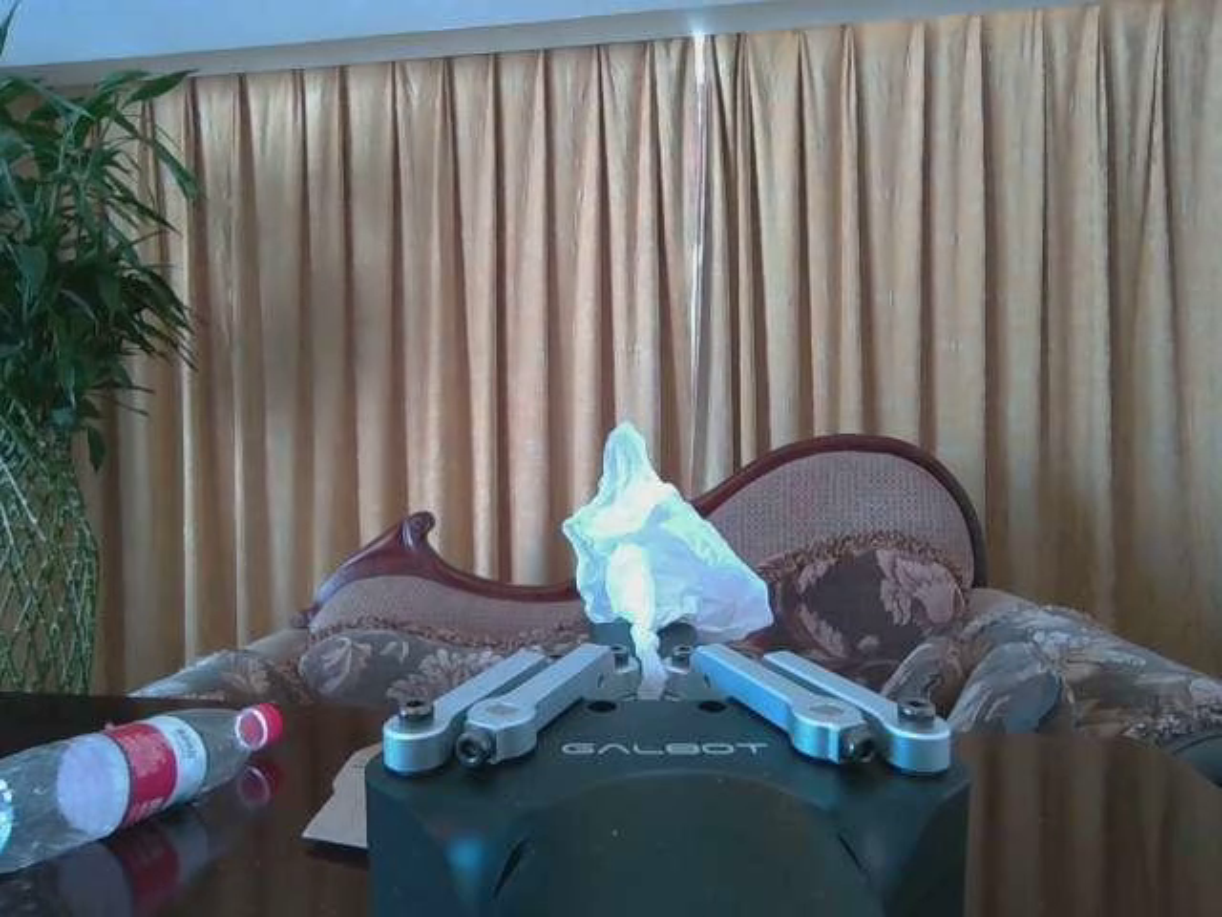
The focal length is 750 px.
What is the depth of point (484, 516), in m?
2.447
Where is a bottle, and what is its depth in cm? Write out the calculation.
Pixel: (69, 791)
Edges: (116, 726), (148, 816)
Size in pixels = √((148 - 116)² + (816 - 726)²) = 96 px
Real size ≈ 6.0 cm
Distance from the camera = focal length × real size / size in pixels = 750 × 6.0 / 96 = 46.9 cm
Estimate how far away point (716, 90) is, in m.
2.344
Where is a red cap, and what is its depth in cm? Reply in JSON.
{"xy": [260, 725], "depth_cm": 57.5}
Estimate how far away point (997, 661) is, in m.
1.100
